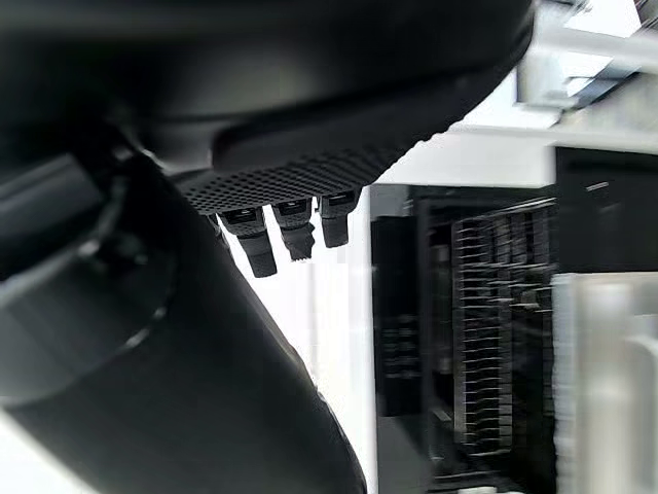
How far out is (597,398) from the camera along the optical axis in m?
0.290

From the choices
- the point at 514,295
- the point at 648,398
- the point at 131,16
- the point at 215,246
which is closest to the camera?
the point at 131,16

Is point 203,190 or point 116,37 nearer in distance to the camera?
point 116,37

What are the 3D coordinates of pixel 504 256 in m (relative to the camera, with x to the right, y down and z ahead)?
(0.321, -0.001, 0.564)

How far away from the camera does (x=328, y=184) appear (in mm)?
90

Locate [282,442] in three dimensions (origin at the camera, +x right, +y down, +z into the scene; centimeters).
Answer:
(-1.0, 4.0, 6.8)

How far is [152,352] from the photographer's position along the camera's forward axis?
5.2cm

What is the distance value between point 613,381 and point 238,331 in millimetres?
379

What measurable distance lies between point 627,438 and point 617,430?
13 millimetres

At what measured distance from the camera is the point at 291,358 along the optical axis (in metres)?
0.074

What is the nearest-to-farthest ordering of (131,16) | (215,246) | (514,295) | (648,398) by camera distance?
(131,16) → (215,246) → (648,398) → (514,295)

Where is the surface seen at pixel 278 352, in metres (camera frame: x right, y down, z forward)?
(-0.011, 0.022, 0.070)

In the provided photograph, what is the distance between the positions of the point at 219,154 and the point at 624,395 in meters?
0.405

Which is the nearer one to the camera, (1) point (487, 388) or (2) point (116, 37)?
(2) point (116, 37)

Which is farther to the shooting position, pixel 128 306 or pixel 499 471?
pixel 499 471

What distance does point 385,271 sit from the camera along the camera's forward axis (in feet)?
1.795

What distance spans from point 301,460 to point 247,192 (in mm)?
68

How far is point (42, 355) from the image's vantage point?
45 mm

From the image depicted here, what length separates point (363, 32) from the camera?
5.0 cm

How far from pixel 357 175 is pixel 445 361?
1.905 ft

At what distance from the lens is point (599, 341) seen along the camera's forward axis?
291mm

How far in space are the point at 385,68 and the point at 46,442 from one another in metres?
0.088

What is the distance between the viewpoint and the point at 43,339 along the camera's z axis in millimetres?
45
